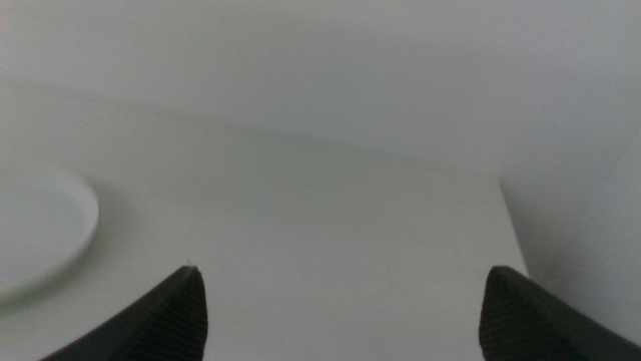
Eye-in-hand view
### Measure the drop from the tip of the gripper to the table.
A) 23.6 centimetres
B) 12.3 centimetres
A

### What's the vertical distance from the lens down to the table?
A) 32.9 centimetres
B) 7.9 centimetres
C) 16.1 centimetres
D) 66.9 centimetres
A

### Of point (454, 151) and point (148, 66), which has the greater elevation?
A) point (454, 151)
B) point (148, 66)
B

